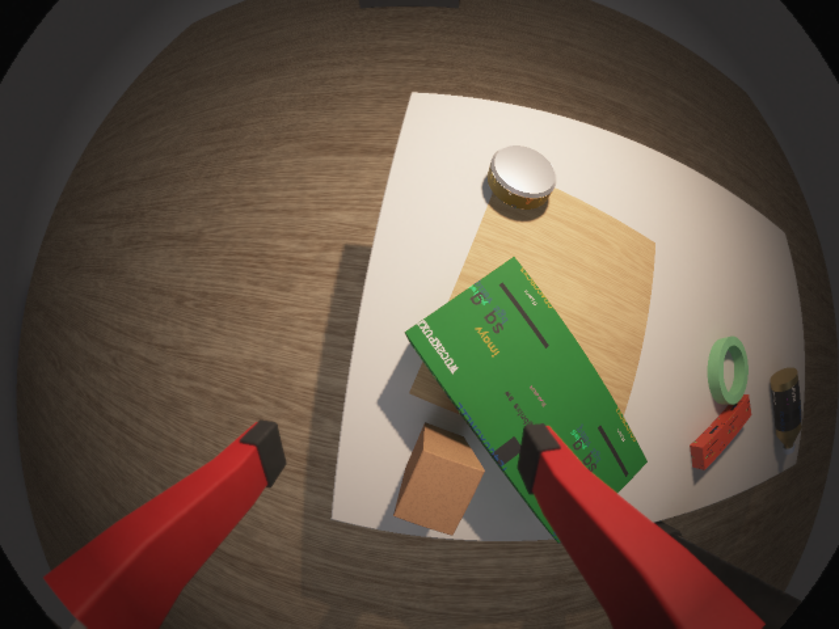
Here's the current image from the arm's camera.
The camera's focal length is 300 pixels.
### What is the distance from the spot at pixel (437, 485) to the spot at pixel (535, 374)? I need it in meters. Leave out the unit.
0.122

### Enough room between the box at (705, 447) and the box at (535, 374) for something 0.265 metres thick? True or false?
false

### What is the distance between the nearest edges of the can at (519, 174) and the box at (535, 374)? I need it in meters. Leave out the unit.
0.097

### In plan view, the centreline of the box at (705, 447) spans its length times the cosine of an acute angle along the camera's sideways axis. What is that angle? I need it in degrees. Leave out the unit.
20

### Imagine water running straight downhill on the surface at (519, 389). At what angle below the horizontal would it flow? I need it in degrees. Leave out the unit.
0

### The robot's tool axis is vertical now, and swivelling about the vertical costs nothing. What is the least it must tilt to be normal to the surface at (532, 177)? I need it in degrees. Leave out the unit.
0

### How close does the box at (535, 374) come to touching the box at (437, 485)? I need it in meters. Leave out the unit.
0.011

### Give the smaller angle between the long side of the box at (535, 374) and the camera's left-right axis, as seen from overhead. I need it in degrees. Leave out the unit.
55

